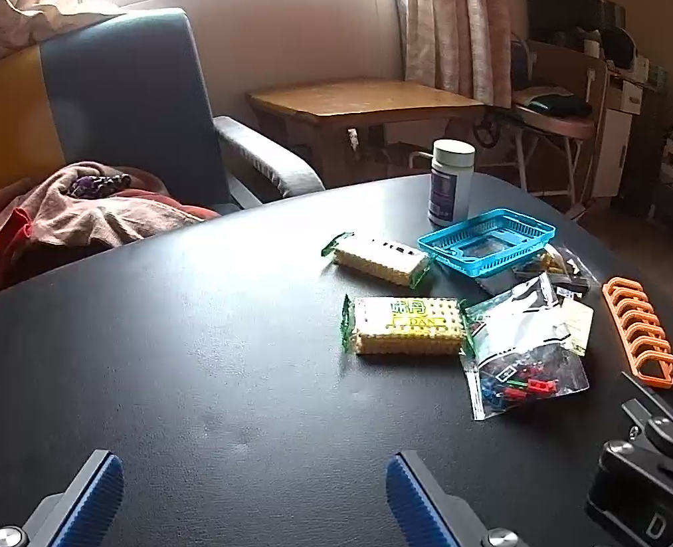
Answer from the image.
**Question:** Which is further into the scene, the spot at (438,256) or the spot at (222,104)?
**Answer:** The spot at (222,104).

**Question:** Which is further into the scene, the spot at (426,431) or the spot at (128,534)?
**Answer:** The spot at (426,431).

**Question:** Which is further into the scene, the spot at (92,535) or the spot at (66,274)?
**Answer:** The spot at (66,274).

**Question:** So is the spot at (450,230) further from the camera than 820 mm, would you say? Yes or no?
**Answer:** No.

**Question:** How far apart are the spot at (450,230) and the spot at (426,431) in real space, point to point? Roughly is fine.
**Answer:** 249 mm.

